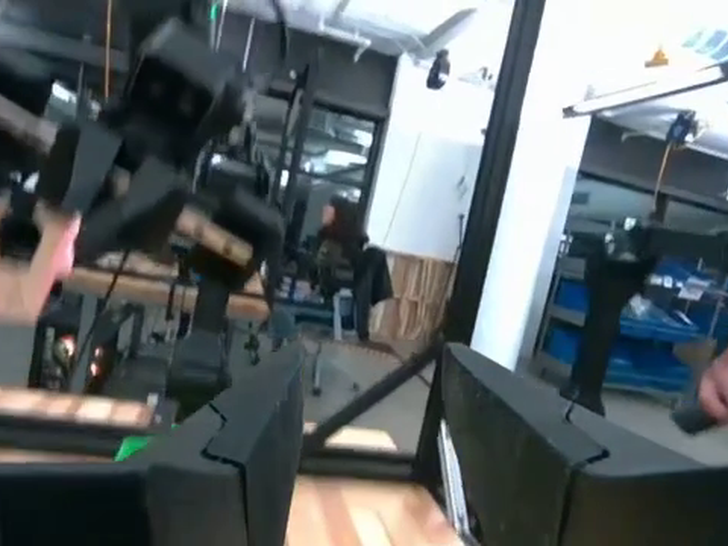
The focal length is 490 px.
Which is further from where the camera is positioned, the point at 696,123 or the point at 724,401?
the point at 696,123

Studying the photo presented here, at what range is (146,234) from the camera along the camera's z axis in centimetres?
25.9

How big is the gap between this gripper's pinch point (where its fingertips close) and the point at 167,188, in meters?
0.193

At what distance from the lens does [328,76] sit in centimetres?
494.4

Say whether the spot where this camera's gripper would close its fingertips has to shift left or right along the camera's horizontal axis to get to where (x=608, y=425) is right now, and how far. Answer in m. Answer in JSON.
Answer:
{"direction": "right", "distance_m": 0.031}

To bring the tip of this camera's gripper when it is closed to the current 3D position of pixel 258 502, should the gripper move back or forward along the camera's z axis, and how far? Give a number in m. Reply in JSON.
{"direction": "back", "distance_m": 0.046}

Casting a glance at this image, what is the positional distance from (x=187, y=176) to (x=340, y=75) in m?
5.072

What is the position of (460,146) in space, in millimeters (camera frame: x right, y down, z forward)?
(951, -1265, 4989)

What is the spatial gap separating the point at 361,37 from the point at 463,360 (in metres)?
5.206

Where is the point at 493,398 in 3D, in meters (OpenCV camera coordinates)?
(0.021, 0.020, 0.081)

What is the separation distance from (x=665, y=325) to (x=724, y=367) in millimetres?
4587

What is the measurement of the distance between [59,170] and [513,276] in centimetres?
413.5

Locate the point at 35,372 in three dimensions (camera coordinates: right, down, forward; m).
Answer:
(-1.639, 0.495, 2.327)

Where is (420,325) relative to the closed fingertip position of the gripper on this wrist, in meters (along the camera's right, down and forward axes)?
(0.587, 0.534, 5.144)

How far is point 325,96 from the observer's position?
4.958 m

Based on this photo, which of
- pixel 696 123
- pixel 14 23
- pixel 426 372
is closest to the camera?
pixel 426 372

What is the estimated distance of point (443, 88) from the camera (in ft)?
16.122

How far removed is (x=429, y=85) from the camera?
4.890m

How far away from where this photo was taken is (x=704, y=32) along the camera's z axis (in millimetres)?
3184

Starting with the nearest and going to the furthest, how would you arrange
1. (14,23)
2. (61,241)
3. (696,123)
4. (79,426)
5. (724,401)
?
1. (61,241)
2. (724,401)
3. (79,426)
4. (14,23)
5. (696,123)

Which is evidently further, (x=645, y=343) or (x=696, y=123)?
(x=696, y=123)

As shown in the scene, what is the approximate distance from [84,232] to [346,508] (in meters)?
0.562

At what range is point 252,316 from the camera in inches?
73.96

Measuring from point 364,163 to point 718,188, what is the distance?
152.20 inches

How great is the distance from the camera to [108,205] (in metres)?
0.238

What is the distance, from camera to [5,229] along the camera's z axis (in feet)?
0.621

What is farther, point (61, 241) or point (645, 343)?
point (645, 343)
